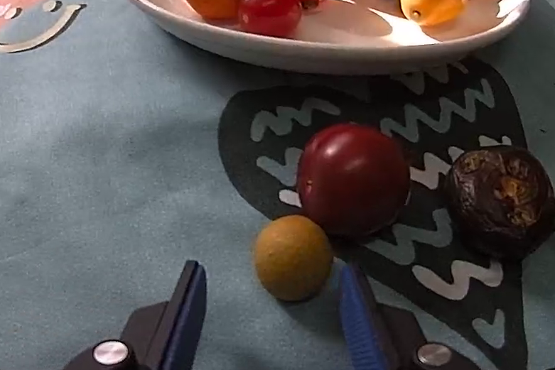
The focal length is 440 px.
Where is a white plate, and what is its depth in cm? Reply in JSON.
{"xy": [359, 31], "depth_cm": 22.2}
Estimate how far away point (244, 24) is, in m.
0.202
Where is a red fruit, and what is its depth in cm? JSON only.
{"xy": [351, 185], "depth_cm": 13.3}
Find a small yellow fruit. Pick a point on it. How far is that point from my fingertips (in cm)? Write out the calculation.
Where the fingertips would meet: at (270, 274), depth ≈ 13.1 cm
Small yellow fruit: at (292, 256), depth ≈ 12.8 cm
Forward = object depth − fingertip depth = 12.8 − 13.1 = -0.3 cm
Right of the fingertips ≈ 0.7 cm
Down from the fingertips ≈ -0.6 cm
Distance = √(forward² + right² + down²) = √((-0.3)² + 0.7² + (-0.6)²) = 1.0 cm
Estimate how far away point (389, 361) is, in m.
0.077
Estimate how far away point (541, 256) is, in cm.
14.4
